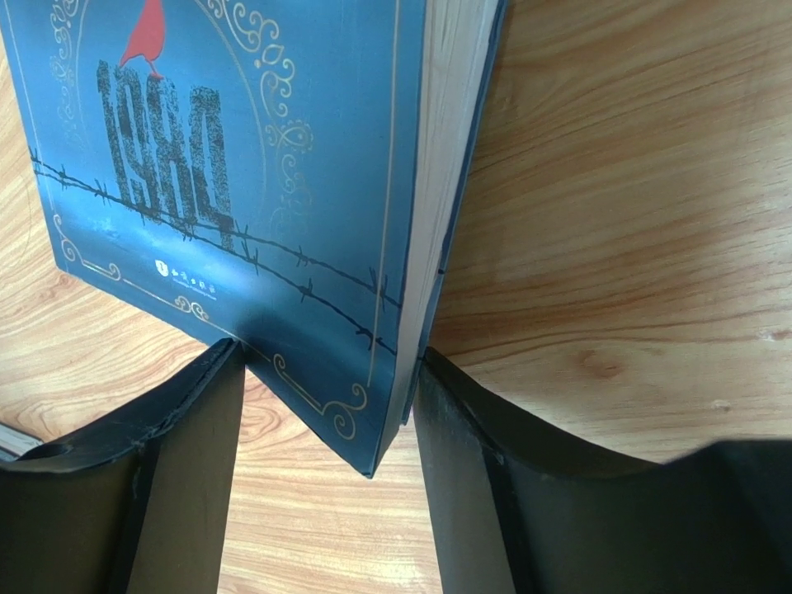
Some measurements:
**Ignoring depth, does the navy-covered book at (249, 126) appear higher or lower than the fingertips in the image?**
higher

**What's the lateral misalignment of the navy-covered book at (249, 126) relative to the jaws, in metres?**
left 0.018m

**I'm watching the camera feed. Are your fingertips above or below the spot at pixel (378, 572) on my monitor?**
above

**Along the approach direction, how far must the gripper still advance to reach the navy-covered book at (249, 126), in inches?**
0.6in

